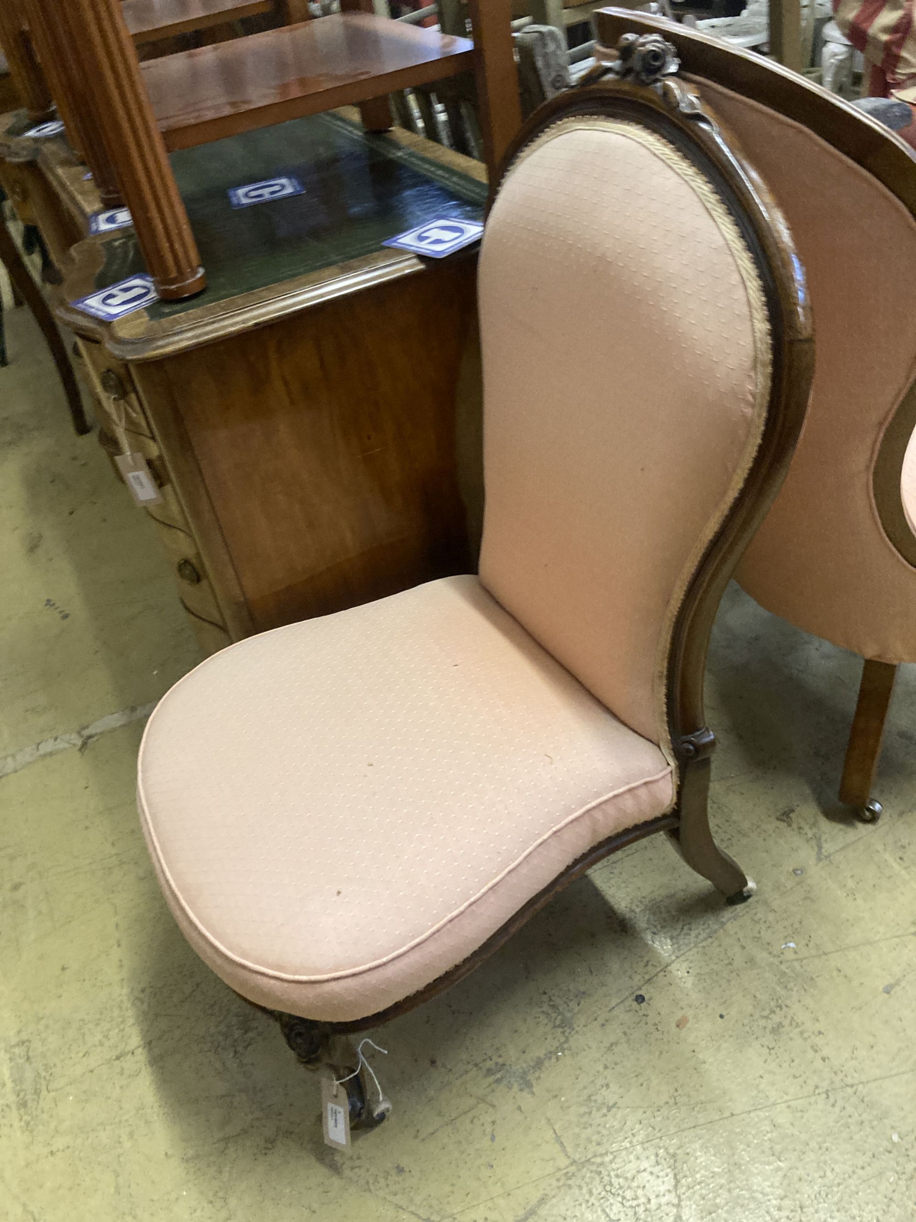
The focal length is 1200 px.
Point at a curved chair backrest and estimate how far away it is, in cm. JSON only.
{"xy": [630, 386], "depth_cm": 97.8}
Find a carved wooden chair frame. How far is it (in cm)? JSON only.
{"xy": [698, 609], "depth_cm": 100.7}
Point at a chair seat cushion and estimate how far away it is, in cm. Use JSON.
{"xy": [376, 797], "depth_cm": 108.7}
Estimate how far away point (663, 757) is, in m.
1.106
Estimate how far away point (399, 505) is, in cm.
142.4
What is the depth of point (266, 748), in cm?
115.5
